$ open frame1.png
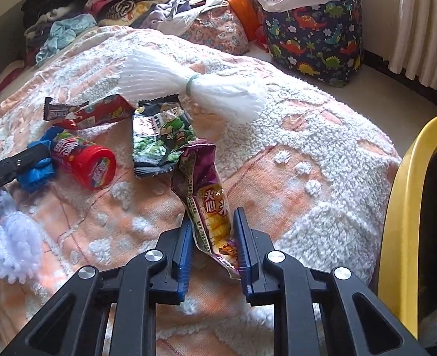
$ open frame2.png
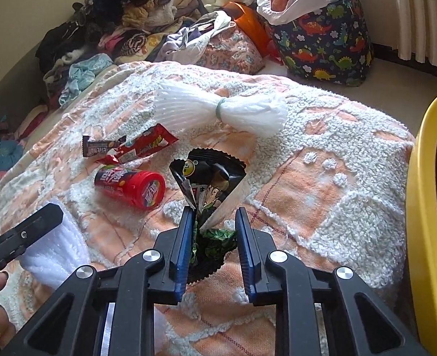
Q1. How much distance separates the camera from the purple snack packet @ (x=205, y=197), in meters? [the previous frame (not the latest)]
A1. 0.110 meters

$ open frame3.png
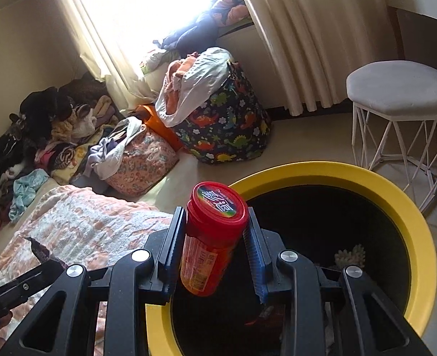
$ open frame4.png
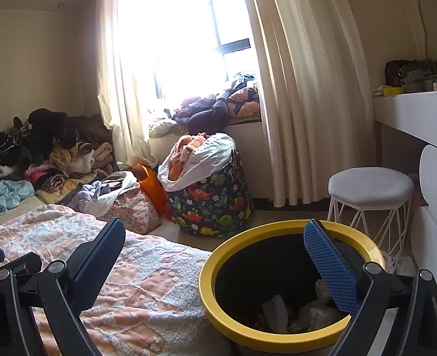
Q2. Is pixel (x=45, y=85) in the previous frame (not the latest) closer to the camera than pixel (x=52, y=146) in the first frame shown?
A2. Nope

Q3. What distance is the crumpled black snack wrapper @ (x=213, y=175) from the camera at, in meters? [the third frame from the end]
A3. 0.121 meters

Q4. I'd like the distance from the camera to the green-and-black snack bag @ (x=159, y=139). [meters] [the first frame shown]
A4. 0.157 meters

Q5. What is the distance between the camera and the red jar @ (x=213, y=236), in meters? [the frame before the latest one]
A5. 0.105 meters

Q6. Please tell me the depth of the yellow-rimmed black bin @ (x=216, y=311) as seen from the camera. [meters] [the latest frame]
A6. 0.225 meters

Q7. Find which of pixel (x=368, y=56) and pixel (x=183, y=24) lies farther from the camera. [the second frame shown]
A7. Pixel (x=183, y=24)

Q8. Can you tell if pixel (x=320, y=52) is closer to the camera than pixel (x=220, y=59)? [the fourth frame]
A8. Yep

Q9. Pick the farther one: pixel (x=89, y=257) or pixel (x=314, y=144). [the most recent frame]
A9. Pixel (x=314, y=144)

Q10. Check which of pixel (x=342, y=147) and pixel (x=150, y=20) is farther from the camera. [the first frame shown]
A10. Pixel (x=150, y=20)

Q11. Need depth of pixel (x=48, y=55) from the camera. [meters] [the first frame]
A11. 0.735 meters

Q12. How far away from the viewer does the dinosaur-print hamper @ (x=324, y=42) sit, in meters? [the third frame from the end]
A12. 0.730 meters

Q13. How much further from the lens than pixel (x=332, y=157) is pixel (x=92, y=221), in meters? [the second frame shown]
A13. 0.055 meters

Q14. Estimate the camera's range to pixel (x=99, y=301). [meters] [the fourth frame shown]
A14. 0.269 meters

